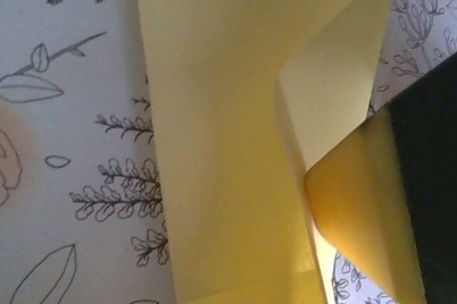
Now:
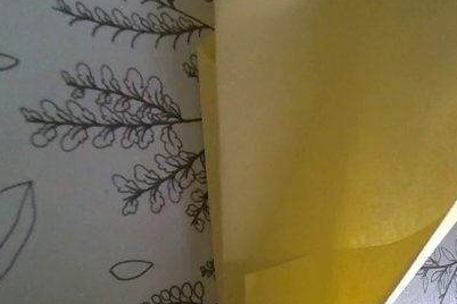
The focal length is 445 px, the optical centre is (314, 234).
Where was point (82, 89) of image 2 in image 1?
[112, 176]
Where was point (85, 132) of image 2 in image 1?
[113, 207]
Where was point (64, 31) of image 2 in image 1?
[101, 137]
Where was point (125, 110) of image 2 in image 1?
[142, 190]
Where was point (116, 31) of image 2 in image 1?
[138, 133]
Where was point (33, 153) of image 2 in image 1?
[77, 224]
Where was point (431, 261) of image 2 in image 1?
[394, 301]
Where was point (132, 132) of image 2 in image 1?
[146, 205]
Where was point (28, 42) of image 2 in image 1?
[77, 147]
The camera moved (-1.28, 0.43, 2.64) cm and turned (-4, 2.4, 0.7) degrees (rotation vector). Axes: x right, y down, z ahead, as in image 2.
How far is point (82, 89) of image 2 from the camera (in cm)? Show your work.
Same point in image 1: (112, 176)
Lens distortion: small
Without the rotation = (112, 176) rotated by (4, -2.4, -0.7) degrees = (86, 145)
Parallax in y = 145 - 89 = 56 px
Pixels from centre = 145 - 234 = -89 px
Depth = (focal length * move down - pixels from centre * move ahead) / parallax = (445 * 0.43 - (-89) * 2.64) / 56 = (191.35 - (-234.96)) / 56 = 426.31 / 56 = 7.6 cm
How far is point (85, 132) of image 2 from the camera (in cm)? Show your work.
Same point in image 1: (113, 207)
Lens distortion: small
Without the rotation = (113, 207) rotated by (4, -2.4, -0.7) degrees = (88, 177)
Parallax in y = 177 - 132 = 45 px
Pixels from centre = 177 - 234 = -57 px
Depth = (focal length * move down - pixels from centre * move ahead) / parallax = (445 * 0.43 - (-57) * 2.64) / 45 = (191.35 - (-150.48)) / 45 = 341.83 / 45 = 7.6 cm
